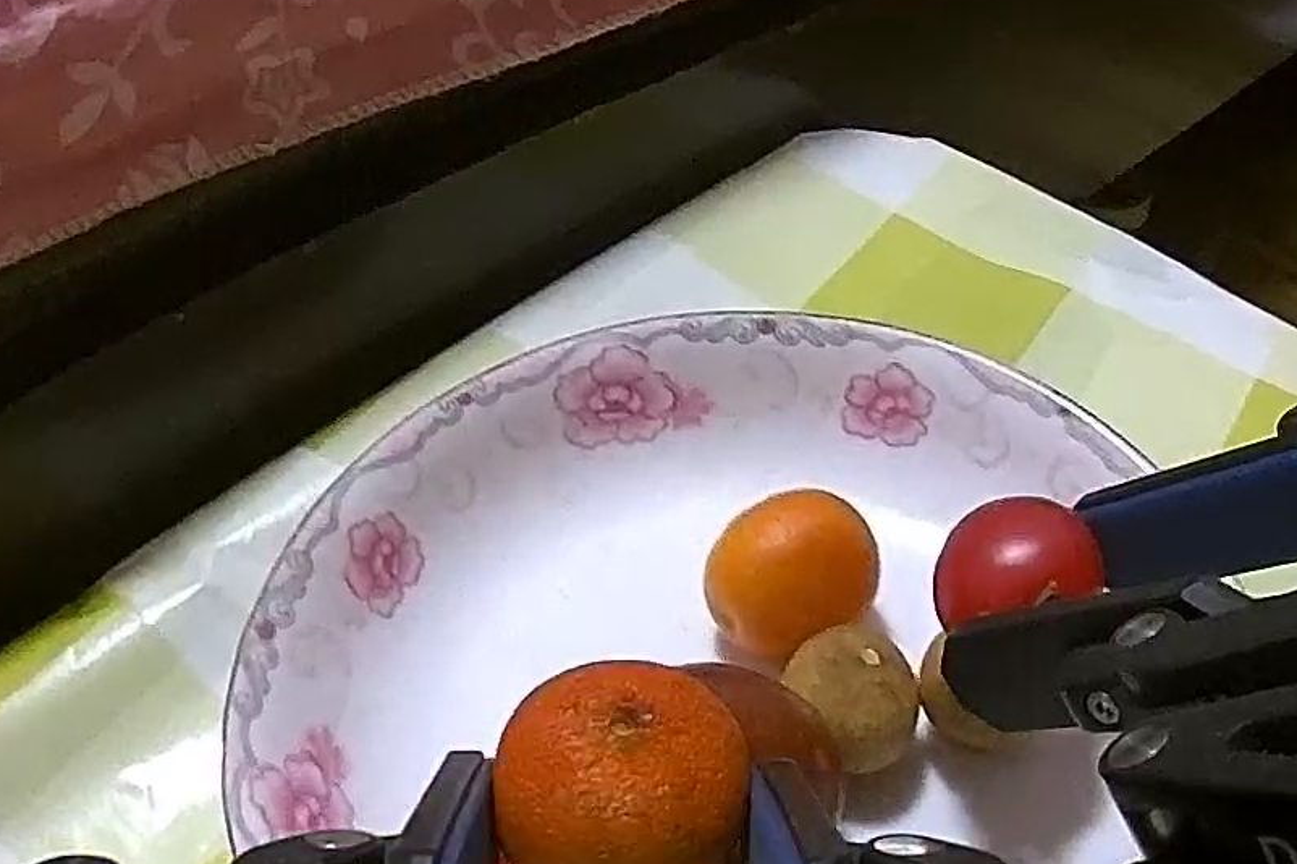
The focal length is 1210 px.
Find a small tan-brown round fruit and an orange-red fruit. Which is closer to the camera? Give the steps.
Small tan-brown round fruit: at (849, 677), depth: about 19.5 cm
Orange-red fruit: at (615, 764), depth: about 13.5 cm
Compare the depths: 13.5 < 19.5
Closer: orange-red fruit
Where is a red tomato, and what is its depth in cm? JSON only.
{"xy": [1019, 552], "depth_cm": 16.7}
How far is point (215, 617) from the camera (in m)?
0.237
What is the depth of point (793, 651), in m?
0.210
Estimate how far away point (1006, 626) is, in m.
0.155
